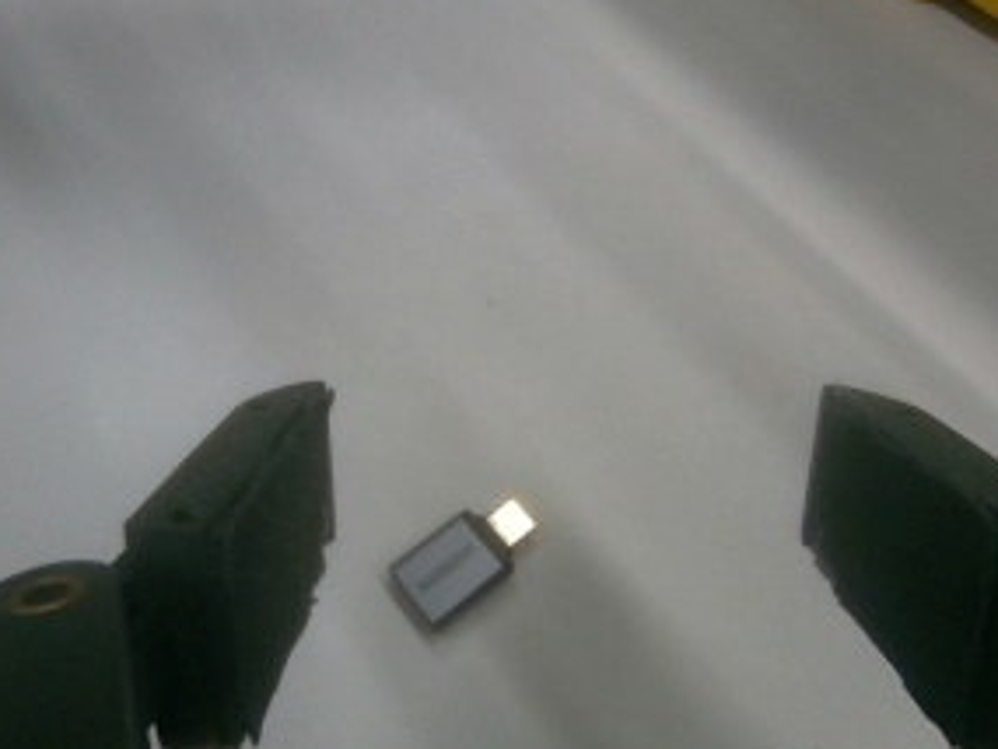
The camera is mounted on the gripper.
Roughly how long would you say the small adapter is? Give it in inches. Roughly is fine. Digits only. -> 1
